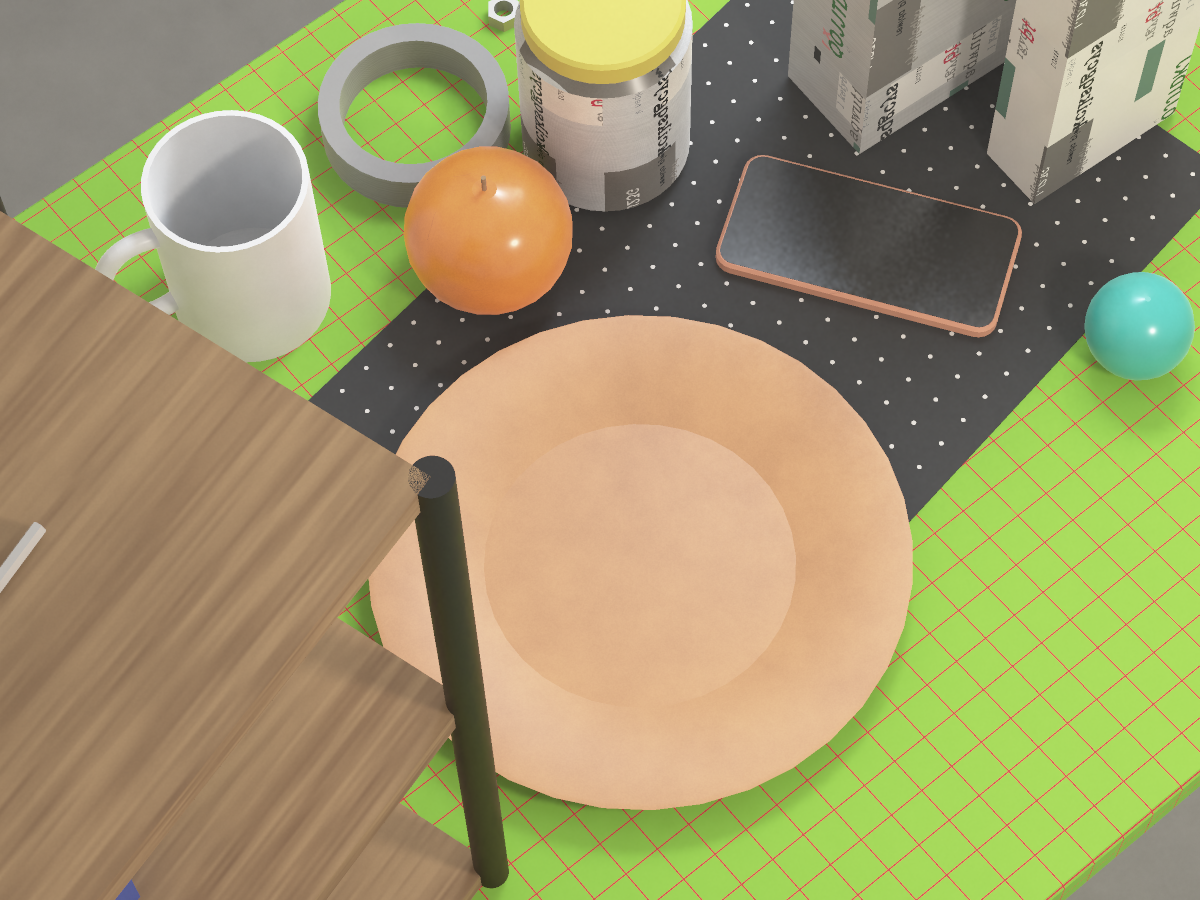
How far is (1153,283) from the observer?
136.2cm

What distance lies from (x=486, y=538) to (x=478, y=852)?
0.177m

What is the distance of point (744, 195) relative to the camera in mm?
1438

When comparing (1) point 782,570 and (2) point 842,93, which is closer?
(1) point 782,570

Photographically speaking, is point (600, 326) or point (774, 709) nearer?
point (774, 709)

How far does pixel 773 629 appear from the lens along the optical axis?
1.333 meters

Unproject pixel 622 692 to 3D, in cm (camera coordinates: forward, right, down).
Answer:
(131.9, 1.0, 11.3)

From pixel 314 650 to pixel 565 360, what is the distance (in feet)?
1.045

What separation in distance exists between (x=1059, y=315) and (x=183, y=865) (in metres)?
0.562

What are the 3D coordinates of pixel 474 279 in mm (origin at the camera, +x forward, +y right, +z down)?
(1363, -60, -82)

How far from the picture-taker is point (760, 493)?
53.76 inches

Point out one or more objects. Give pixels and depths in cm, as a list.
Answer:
- phone (869, 245): 142.3 cm

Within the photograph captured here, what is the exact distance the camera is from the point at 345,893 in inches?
49.93

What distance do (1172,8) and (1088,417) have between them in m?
0.201

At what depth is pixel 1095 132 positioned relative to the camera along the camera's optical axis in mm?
1419

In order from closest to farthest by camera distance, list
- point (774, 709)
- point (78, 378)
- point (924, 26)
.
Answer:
point (78, 378) < point (774, 709) < point (924, 26)

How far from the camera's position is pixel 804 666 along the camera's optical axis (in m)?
1.317

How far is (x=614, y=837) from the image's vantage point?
4.239 ft
